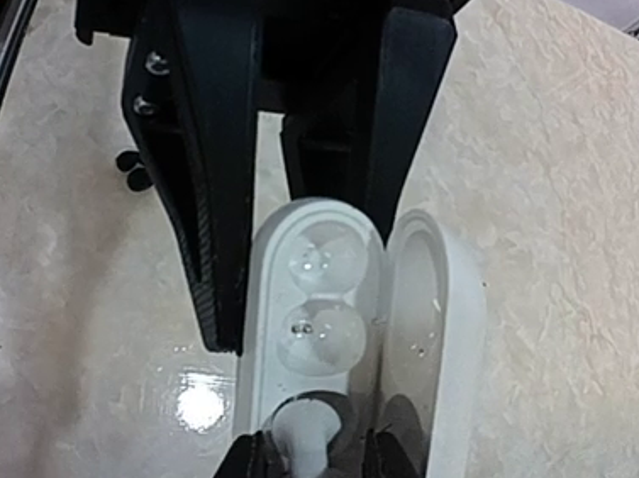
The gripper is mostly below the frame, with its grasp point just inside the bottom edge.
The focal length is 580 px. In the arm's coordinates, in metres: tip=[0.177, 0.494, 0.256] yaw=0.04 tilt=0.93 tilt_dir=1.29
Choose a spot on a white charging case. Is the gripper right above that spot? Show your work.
White charging case: pixel (416, 297)
Spot straight below the gripper: (314, 459)
Gap right in the picture ≈ 0.013 m
Gap up in the picture ≈ 0.027 m
Picture right, in the arm's axes = (cos(yaw), sin(yaw)) = (cos(0.04), sin(0.04)) = (0.999, 0.040)
Picture up, in the arm's axes = (-sin(yaw), cos(yaw)) = (-0.040, 0.999)
Move = gap right · picture right + gap up · picture up = 0.013 · (0.999, 0.040) + 0.027 · (-0.040, 0.999) = (0.012, 0.027) m
Target = tip + move = (0.177, 0.494) + (0.012, 0.027) = (0.189, 0.521) m
Distance to move = √(0.012² + 0.027²) = 0.030 m
Lined up (within 0.02 m)? 0.030 ≥ 0.02, so no
